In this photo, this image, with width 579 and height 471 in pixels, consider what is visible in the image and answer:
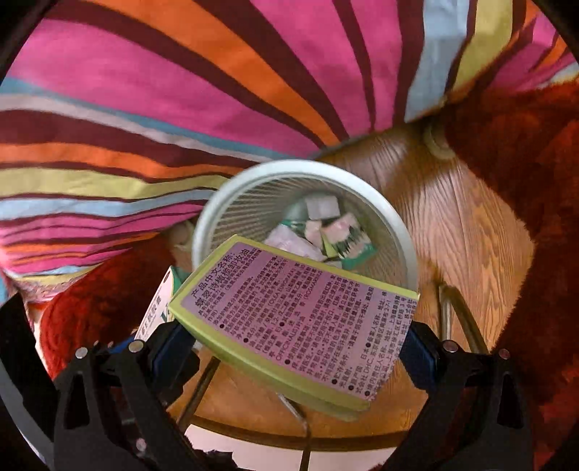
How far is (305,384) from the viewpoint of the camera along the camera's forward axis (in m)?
0.063

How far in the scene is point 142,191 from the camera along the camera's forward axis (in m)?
0.145

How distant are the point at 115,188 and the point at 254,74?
0.416 feet

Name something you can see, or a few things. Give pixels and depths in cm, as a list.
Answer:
- lime-green box (297,322): 8.1 cm

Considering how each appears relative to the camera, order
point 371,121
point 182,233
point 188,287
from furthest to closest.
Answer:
point 182,233
point 371,121
point 188,287

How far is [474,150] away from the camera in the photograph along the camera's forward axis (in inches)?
6.20

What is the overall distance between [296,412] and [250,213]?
707mm

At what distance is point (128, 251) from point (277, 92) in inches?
14.53

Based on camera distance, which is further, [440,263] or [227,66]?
[440,263]

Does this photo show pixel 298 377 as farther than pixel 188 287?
No

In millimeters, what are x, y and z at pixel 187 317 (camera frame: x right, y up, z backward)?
(-45, -34, -81)

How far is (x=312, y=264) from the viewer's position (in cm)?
10.3

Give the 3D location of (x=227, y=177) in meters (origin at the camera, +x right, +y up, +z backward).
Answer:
(-0.071, 0.064, -0.225)

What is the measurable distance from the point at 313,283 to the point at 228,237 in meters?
0.212

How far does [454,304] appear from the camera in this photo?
0.972 feet

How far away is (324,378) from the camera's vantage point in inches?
2.51

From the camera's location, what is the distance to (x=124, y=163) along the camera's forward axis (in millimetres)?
103

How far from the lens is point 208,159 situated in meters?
0.148
